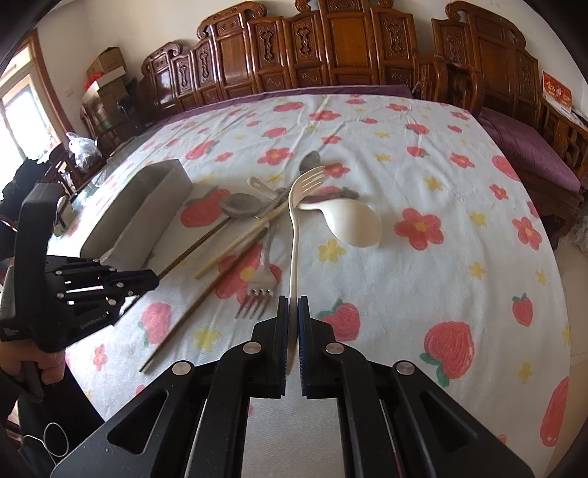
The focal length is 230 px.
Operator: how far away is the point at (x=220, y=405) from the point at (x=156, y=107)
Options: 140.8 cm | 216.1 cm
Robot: 216.1 cm
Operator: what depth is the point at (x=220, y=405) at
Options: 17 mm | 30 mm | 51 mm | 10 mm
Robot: 51 mm
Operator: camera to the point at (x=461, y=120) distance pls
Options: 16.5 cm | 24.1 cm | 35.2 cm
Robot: 35.2 cm
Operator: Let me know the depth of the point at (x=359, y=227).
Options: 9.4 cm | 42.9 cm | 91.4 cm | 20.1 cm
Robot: 20.1 cm
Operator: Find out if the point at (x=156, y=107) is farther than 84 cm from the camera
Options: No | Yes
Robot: Yes
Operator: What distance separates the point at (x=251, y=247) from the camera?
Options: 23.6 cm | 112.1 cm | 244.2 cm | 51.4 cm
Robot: 23.6 cm
